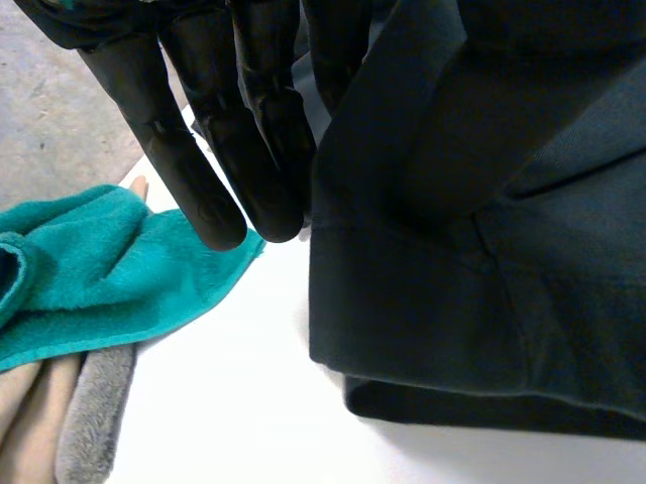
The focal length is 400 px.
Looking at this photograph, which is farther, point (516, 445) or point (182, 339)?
point (182, 339)

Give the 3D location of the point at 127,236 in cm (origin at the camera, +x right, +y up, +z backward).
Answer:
(-15.9, 0.7, -31.9)

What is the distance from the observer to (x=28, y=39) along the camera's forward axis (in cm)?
46.6

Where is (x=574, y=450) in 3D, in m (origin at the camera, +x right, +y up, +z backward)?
(0.079, -0.065, -0.123)

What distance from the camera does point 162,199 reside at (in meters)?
0.436

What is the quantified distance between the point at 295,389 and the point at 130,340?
0.459ft

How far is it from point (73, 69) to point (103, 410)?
45.0 centimetres

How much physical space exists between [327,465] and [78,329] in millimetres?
204

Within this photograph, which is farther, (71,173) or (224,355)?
(71,173)

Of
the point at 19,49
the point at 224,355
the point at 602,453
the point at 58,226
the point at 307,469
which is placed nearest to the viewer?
the point at 602,453

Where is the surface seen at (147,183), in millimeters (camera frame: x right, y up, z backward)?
(-221, 78, -495)

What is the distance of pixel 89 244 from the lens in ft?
0.997

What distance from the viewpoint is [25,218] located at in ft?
1.232

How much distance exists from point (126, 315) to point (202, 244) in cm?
7.2

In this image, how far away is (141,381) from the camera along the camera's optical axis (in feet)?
0.864

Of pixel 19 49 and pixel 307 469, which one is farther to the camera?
pixel 19 49

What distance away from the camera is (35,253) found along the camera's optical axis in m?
0.281

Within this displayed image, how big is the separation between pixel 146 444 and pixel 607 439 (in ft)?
0.736

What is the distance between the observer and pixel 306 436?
177mm

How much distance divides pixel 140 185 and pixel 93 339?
26.3 centimetres

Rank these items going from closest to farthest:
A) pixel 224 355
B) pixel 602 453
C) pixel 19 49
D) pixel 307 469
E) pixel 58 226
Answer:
pixel 602 453, pixel 307 469, pixel 224 355, pixel 58 226, pixel 19 49

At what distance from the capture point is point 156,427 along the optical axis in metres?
0.231

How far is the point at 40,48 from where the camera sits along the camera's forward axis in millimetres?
475
